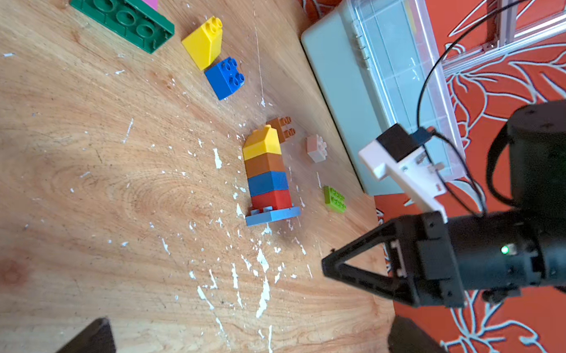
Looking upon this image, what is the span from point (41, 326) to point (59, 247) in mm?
36

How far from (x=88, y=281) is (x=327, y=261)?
0.203 metres

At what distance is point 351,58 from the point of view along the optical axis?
0.550 m

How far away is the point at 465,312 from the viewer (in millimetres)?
698

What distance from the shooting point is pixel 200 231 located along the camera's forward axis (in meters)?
0.229

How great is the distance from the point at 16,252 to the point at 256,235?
20.3 centimetres

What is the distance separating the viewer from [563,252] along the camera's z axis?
0.213 meters

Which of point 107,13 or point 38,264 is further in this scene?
point 107,13

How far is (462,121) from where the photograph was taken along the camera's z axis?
82.0 centimetres

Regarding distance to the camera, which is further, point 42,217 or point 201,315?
point 201,315

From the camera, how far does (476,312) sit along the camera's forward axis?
2.256 ft

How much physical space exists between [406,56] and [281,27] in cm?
22.9

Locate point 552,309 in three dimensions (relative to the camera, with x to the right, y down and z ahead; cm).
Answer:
(52.8, 24.8, 63.1)

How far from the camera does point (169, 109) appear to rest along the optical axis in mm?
229

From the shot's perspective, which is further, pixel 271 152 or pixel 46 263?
pixel 271 152

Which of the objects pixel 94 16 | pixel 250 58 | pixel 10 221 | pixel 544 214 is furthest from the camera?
pixel 250 58

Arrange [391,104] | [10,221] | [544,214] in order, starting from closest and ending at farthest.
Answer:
1. [10,221]
2. [544,214]
3. [391,104]

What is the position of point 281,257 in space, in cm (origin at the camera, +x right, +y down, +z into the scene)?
(-0.5, 8.9, 32.9)

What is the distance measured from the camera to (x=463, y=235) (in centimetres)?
24.7

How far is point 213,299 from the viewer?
0.225 meters

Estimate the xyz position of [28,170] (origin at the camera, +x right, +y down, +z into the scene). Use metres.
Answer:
(-0.135, -0.003, 0.132)

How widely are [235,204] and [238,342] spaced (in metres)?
0.114

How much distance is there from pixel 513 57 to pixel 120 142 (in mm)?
950
